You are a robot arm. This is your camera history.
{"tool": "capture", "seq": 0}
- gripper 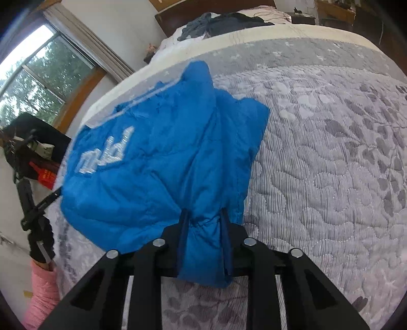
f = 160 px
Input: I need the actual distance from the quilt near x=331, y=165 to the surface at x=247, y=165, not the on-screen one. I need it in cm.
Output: 9.2
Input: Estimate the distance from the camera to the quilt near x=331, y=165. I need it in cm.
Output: 11.9
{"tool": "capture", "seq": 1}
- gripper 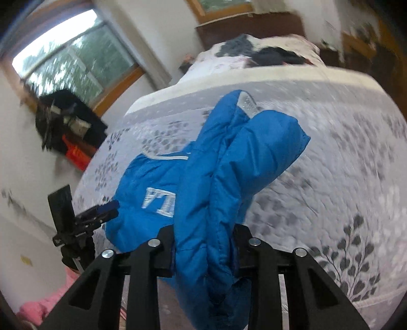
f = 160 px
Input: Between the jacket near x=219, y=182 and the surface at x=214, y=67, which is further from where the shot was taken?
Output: surface at x=214, y=67
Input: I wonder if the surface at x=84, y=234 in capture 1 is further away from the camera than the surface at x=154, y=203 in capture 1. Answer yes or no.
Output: No.
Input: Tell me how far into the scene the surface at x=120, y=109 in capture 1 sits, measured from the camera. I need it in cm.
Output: 160.7
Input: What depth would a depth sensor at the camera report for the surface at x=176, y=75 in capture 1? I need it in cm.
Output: 234.0
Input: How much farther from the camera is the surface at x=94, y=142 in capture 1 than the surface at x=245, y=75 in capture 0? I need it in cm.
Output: 97.8
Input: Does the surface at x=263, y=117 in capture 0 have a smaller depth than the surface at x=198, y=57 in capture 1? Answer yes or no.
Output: Yes.
